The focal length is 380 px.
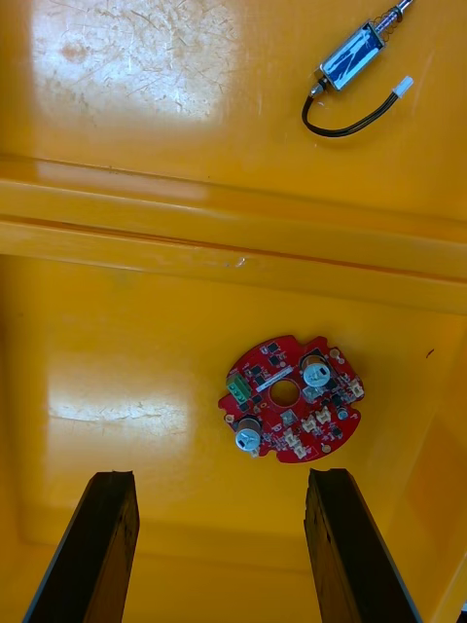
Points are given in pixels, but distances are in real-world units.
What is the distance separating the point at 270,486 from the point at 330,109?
0.263 meters

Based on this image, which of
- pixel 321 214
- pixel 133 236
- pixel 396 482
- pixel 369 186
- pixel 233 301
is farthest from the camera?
pixel 396 482

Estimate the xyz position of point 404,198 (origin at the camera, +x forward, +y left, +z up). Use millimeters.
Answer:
(217, -103, 59)

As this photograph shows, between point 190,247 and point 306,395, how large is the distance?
0.140 m

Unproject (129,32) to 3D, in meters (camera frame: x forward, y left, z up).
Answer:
(0.192, 0.048, 0.137)

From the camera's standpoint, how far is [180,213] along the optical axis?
0.525 feet

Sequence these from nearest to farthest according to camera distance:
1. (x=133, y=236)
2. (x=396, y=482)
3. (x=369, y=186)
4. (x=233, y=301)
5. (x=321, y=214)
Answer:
(x=133, y=236)
(x=321, y=214)
(x=369, y=186)
(x=233, y=301)
(x=396, y=482)

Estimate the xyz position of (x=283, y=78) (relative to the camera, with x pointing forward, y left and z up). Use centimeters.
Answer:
(19.7, -3.1, 11.6)

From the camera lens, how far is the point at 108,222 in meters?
0.162

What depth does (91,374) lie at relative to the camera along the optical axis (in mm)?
262

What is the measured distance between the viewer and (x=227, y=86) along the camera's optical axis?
0.199m

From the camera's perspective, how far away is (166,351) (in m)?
0.254

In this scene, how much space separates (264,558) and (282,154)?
0.322 metres

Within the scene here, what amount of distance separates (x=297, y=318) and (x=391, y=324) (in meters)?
0.061

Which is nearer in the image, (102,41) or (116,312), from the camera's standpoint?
(102,41)

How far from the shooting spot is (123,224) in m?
0.162

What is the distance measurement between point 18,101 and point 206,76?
0.336 feet

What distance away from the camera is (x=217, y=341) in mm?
251

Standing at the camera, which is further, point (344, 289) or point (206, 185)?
point (206, 185)

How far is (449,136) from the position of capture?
8.07 inches

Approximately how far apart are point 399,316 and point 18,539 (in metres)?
0.349

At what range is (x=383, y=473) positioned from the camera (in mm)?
288

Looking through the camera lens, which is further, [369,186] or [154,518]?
[154,518]
